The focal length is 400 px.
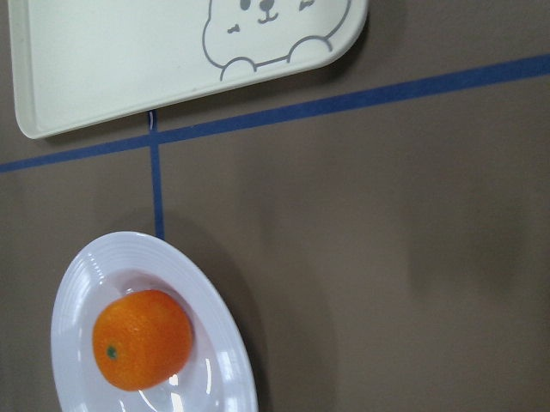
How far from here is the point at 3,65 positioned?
1.396 feet

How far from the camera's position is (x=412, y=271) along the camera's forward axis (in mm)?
242

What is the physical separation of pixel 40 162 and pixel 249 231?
0.26 metres

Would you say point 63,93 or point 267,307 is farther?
point 63,93

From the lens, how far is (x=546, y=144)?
0.681ft

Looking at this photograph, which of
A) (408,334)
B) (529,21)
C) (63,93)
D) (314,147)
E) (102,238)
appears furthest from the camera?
(63,93)

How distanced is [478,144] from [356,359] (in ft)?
0.51

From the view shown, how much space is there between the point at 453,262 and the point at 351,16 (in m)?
0.16

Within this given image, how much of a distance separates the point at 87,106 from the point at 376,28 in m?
0.26

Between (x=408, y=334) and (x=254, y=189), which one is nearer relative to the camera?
(x=408, y=334)

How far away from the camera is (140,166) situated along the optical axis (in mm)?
341

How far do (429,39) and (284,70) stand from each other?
90 millimetres

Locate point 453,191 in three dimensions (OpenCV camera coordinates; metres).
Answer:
(0.103, -0.007, 0.230)

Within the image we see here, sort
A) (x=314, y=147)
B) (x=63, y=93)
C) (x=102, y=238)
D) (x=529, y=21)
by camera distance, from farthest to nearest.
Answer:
(x=63, y=93) → (x=102, y=238) → (x=314, y=147) → (x=529, y=21)

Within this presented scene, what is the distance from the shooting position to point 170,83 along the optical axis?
0.31 meters

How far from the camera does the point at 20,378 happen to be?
448 mm

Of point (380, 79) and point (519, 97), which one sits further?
point (380, 79)

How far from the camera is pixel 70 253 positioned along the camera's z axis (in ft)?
1.29

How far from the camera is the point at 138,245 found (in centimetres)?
29.4

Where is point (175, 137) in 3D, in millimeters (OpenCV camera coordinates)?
(-80, -54, 321)

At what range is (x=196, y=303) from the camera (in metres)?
0.27

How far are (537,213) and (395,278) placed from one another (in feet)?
0.28

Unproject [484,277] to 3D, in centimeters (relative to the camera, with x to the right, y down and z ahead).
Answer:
(11.9, 4.2, 22.4)
